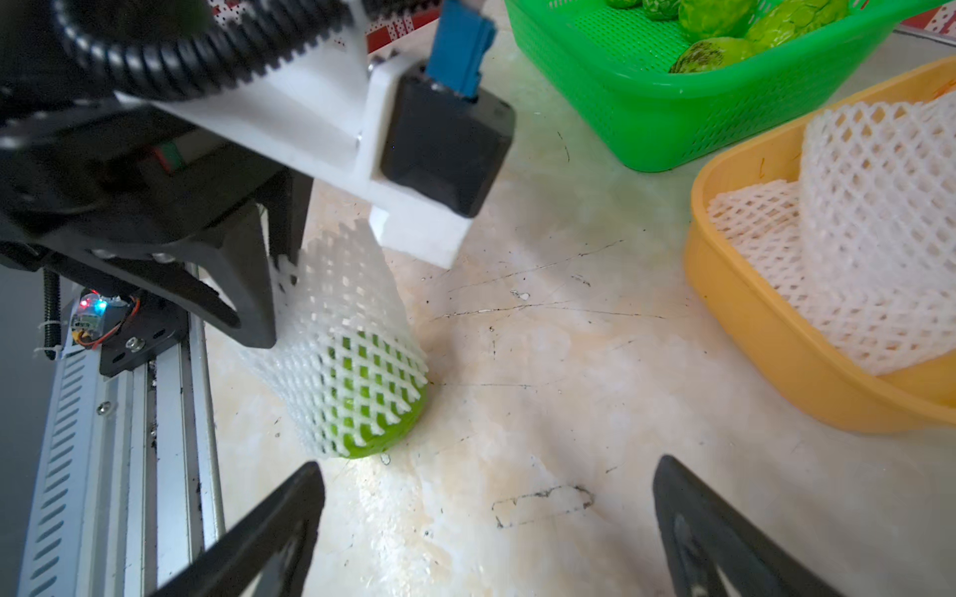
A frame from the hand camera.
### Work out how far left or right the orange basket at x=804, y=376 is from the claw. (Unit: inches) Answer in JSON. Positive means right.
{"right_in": 6.3}

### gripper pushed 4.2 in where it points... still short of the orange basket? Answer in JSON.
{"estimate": false}

